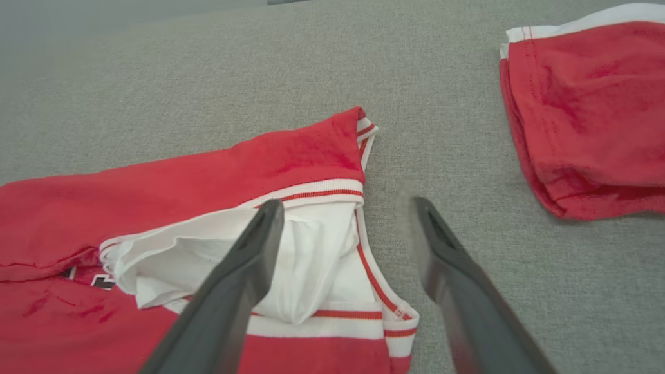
<question>How far is the white sleeve at (308,253) away from the spot at pixel (385,357)? Report lengths in centimeters. Just the number.</question>
<answer>6.1</answer>
<question>Need the farther of the spot at pixel (389,244) and the spot at pixel (324,115) from the camera.</question>
<answer>spot at pixel (324,115)</answer>
<question>Please determine whether the spot at pixel (385,357) is closer to the camera than the spot at pixel (141,344). (Y/N)</question>
<answer>Y.</answer>
<question>I need to know: is the spot at pixel (372,113) nearer the camera than the white sleeve at (308,253) is? (Y/N)</question>
<answer>N.</answer>
<question>So how far away from us is the spot at pixel (376,259) in this picture? Report lengths in centimeters. Just the number.</question>
<answer>19.0</answer>
<question>Give me the range from the camera to the spot at pixel (385,313). Report lengths in centimeters. Just the number.</question>
<answer>16.5</answer>
<question>Quick check: how far is the spot at pixel (385,313) from the spot at pixel (324,115)? Report lengths in centimeters. Just the number.</question>
<answer>15.4</answer>
<question>What is the true 3D distance from the spot at pixel (141,344) to the spot at pixel (372,113)? Report lengths in centimeters. Just the number.</question>
<answer>21.6</answer>
